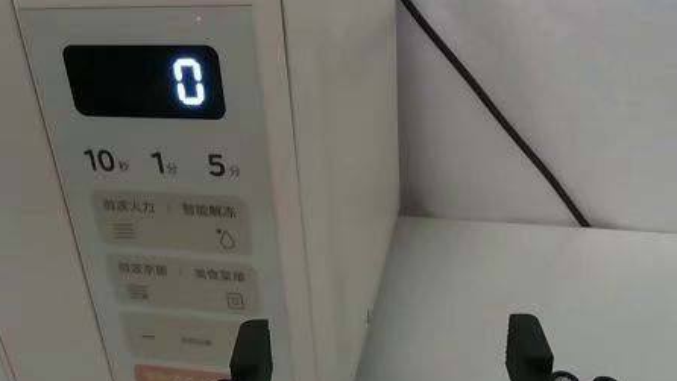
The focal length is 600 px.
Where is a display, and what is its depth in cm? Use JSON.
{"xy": [123, 81], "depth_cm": 18.6}
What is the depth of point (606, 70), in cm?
43.8
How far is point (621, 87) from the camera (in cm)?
44.1
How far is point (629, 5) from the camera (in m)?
0.41
